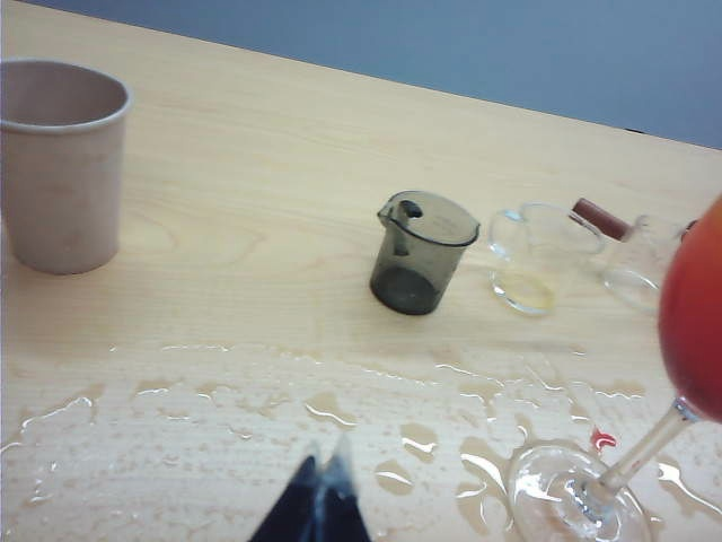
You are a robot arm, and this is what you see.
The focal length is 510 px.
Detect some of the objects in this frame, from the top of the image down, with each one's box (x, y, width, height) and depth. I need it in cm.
beige cup: [0, 59, 131, 215]; 28.1 cm
gray measuring cup: [370, 191, 109, 124]; 34.7 cm

